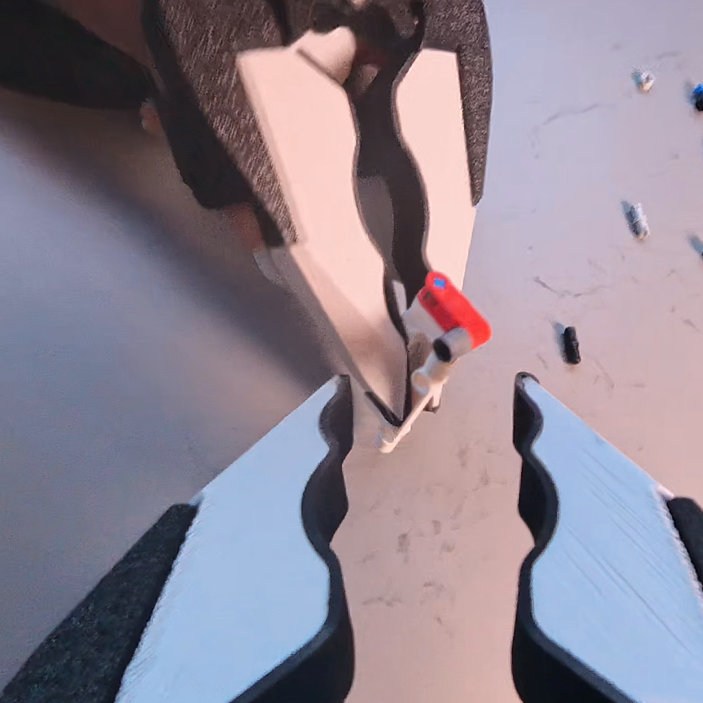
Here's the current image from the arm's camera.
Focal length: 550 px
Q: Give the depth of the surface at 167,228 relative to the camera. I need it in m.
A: 0.235 metres.
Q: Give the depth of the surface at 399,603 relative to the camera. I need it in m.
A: 0.181 metres.
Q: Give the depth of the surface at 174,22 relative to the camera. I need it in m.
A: 0.132 metres.
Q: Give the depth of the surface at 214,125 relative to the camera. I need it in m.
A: 0.137 metres.
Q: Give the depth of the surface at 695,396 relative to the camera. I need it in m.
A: 0.227 metres.
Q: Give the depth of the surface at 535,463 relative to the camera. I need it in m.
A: 0.097 metres.
